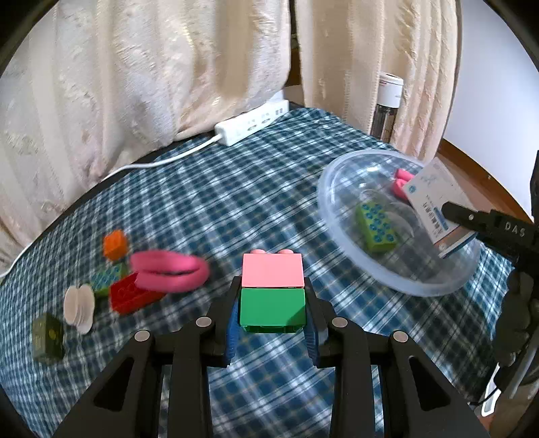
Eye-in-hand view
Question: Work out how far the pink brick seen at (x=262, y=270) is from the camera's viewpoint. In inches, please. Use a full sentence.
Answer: The distance between the lens and the pink brick seen at (x=262, y=270) is 4.3 inches.

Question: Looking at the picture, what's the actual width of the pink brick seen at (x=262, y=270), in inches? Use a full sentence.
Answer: The pink brick seen at (x=262, y=270) measures 0.7 inches across.

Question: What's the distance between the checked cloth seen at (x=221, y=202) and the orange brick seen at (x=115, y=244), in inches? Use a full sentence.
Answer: Measured point to point, the checked cloth seen at (x=221, y=202) and the orange brick seen at (x=115, y=244) are 6.2 inches apart.

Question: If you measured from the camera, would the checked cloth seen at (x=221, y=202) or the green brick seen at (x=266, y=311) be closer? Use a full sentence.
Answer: Of the checked cloth seen at (x=221, y=202) and the green brick seen at (x=266, y=311), the one in front from the camera's view is the green brick.

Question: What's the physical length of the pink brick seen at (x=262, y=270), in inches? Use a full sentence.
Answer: From one end to the other, the pink brick seen at (x=262, y=270) is roughly 1.3 inches.

